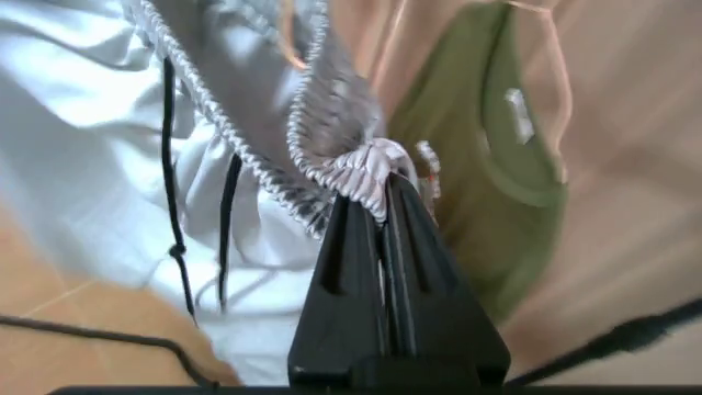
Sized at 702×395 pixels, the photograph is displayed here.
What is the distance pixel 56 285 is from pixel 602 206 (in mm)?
1422

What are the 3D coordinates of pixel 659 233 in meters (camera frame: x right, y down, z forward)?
(0.572, 0.066, 0.645)

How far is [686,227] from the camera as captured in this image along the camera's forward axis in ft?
2.010

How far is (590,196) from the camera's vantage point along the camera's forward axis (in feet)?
2.276

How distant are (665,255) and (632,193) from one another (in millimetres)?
138

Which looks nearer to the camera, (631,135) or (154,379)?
(631,135)

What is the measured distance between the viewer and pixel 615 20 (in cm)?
51.8

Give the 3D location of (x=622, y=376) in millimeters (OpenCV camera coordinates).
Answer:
(643, 420, 823)

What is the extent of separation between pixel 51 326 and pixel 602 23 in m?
1.426

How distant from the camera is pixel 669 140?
22.19 inches

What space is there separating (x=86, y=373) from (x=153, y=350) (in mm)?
162

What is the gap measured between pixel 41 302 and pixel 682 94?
1.525 meters

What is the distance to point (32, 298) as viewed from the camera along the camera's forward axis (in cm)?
100.4

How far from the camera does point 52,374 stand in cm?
91.2

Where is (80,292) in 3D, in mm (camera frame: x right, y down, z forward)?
(-789, 280, 1038)

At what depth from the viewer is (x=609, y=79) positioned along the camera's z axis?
567mm

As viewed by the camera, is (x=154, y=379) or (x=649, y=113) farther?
(x=154, y=379)

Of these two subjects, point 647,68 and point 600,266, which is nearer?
point 647,68

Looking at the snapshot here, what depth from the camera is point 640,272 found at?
70.6 centimetres

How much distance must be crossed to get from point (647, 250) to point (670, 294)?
107mm

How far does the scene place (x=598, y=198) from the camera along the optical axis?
68.6 cm
